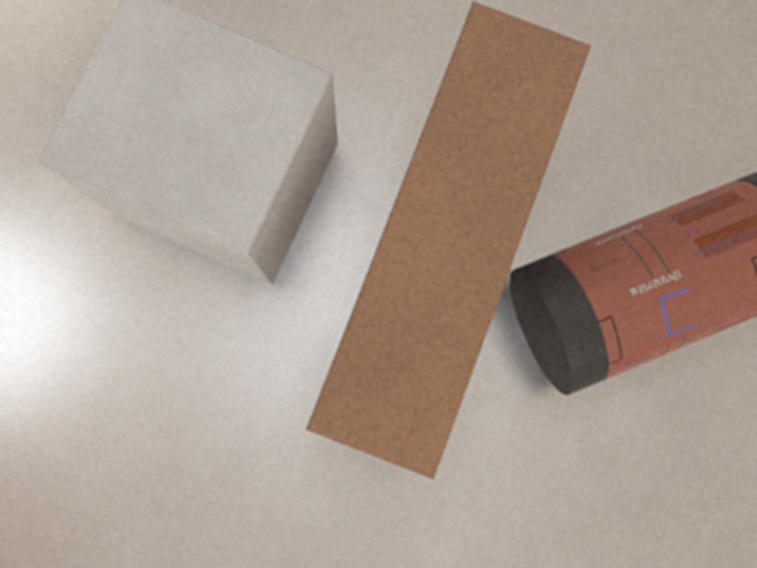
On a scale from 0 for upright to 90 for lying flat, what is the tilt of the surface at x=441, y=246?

90 degrees.

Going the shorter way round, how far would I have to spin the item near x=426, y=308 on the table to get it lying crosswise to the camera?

69 degrees.

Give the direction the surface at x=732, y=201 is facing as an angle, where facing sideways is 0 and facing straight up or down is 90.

46 degrees.

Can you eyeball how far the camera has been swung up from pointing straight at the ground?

8 degrees.

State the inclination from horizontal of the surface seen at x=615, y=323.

15 degrees.

